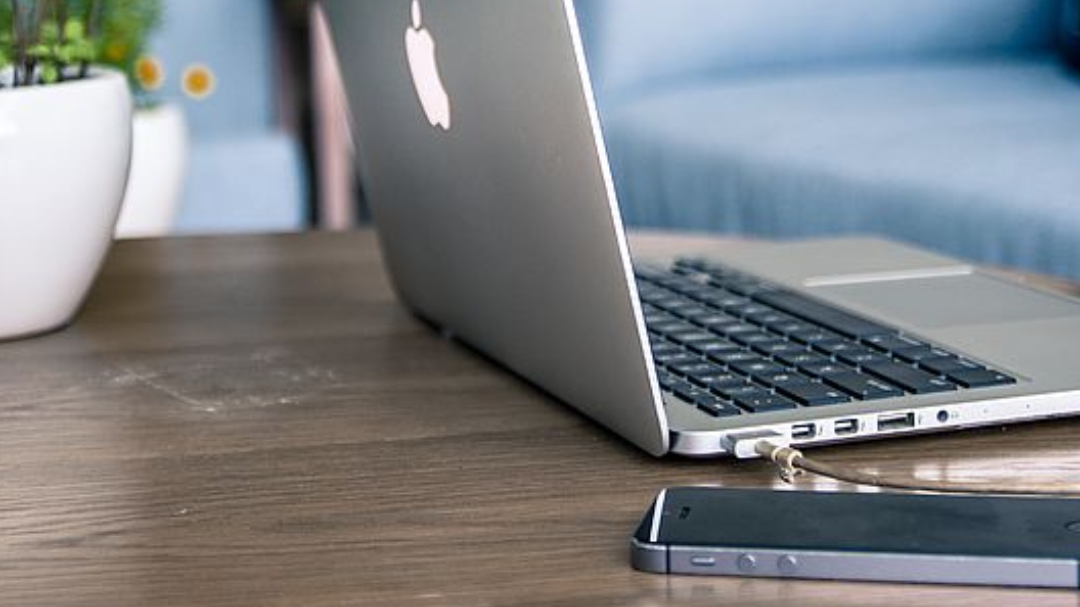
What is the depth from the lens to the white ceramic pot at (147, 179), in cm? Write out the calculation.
Opposite edges: (166, 103), (145, 238)
Real size parallel to the image plane ≈ 12.5 cm
Apparent size = √((166 − 145)² + (238 − 103)²) = 137 px
Focal length ≈ 2010 px
Distance = focal length × real size / apparent size = 2010 × 12.5 / 137 = 183.4 cm
